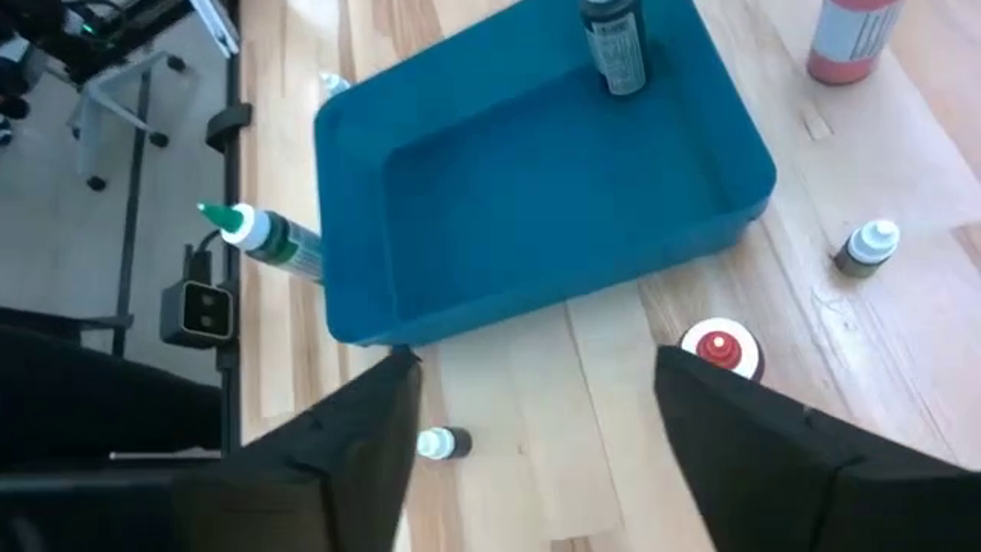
Horizontally, does moving the gripper right lead away from the pink-capped bottle at (860,43)?

No

Is the tiny bottle at (273,239) located at a straight-line distance of at most 130 mm from the gripper's fingertips?

No

To bring the tiny bottle at (273,239) to the red cap at (716,347), is the motion to the right or to the left in the image?

right

compared to the red cap at (716,347), is the tiny bottle at (273,239) farther from or closer to the camera?

farther

